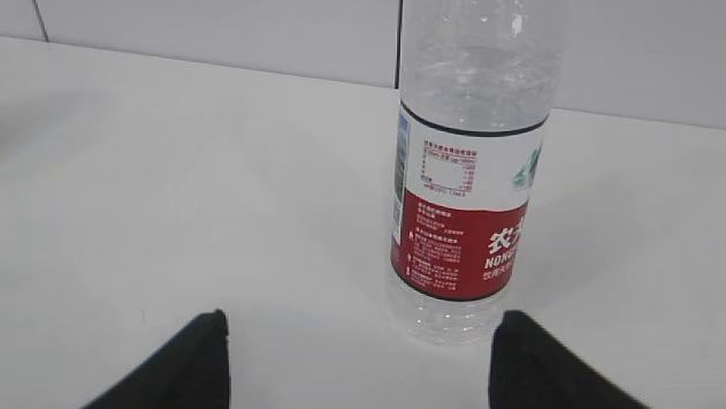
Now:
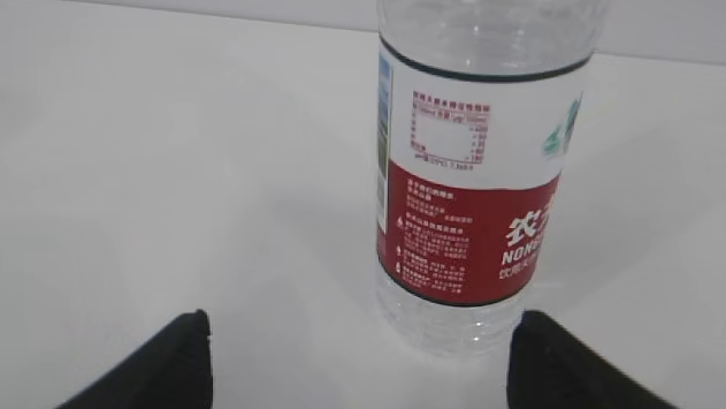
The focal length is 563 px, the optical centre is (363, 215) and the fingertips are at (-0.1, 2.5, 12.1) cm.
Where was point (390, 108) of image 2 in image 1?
[407, 151]
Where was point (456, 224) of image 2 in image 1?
[452, 235]
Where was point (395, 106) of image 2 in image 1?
[411, 150]
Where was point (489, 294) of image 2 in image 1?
[476, 291]
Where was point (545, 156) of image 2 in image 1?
[515, 187]
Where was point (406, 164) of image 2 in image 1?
[417, 191]
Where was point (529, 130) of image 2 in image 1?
[504, 169]
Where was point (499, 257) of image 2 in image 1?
[483, 262]
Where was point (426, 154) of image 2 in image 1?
[432, 184]
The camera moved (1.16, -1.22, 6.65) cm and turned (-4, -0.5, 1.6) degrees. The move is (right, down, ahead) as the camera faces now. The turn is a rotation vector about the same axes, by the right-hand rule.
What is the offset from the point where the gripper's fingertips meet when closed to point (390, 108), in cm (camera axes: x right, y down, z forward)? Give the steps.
Same point in image 1: (407, 151)
Lens distortion: small
Corrected for the turn = (407, 151) rotated by (4, 0.5, -1.6) degrees = (410, 109)
Disparity in x = 410 - 390 = 20 px
Pixels from centre = 410 - 363 = 47 px
Depth = (focal length * move right - pixels from centre * move ahead) / disparity = (563 * 1.16 - 47 * 6.65) / 20 = (653.08 - 312.55) / 20 = 340.53 / 20 = 17.0 cm
Right of the camera = (x - centre x) * depth / focal length = (390 - 363) * 17.0 / 563 = 0.8 cm
Down from the camera = (y - centre y) * depth / focal length = (108 - 215) * 17.0 / 563 = -3.2 cm
Offset = (right, down, depth) - fingertips = (0.8, -3.2, 17.0) - (-0.1, 2.5, 12.1) = (0.9, -5.7, 4.9) cm
If I closed now, would that point be between the fingertips? no
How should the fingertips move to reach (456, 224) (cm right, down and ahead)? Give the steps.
Same point in image 1: (452, 235)
Lens distortion: small
Corrected for the turn = (452, 235) rotated by (4, 0.5, -1.6) degrees = (457, 193)
Disparity in y = 193 - 224 = -31 px
Pixels from centre = 193 - 215 = -22 px
Depth = (focal length * move down - pixels from centre * move ahead) / disparity = (563 * (-1.22) - (-22) * 6.65) / (-31) = (-686.86 - (-146.3)) / (-31) = -540.56 / (-31) = 17.4 cm
Right of the camera = (x - centre x) * depth / focal length = (456 - 363) * 17.4 / 563 = 2.9 cm
Down from the camera = (y - centre y) * depth / focal length = (224 - 215) * 17.4 / 563 = 0.3 cm
Offset = (right, down, depth) - fingertips = (2.9, 0.3, 17.4) - (-0.1, 2.5, 12.1) = (3.0, -2.2, 5.3) cm
If I closed now, would that point be between the fingertips? no
